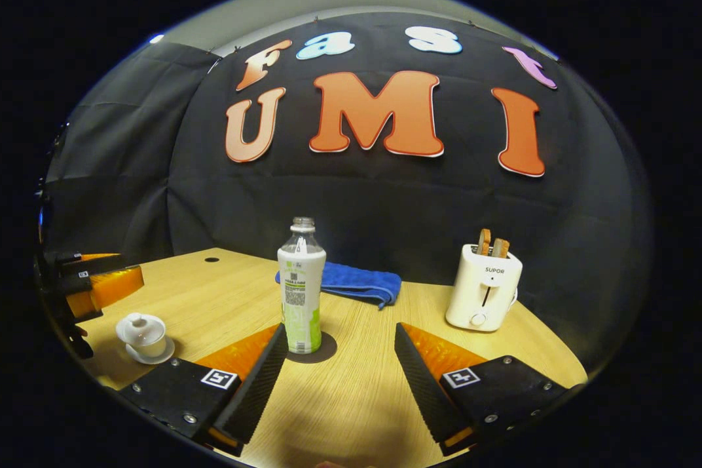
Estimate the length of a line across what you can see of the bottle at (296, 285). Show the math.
Physical size ≈ 5.1 cm
Opposite edges: (279, 285), (321, 285)
Apparent size = 321 − 279 = 42 px
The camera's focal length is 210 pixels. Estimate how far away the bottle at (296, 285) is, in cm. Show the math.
Distance from the camera = focal length × physical size ÷ apparent size = 210 × 5.1 ÷ 42 = 25.5 cm
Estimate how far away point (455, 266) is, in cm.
50.6
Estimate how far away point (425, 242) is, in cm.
51.5
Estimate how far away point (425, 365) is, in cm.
8.5
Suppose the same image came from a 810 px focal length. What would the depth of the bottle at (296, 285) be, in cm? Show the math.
Distance from the camera = focal length × physical size ÷ apparent size = 810 × 5.1 ÷ 42 = 98.4 cm
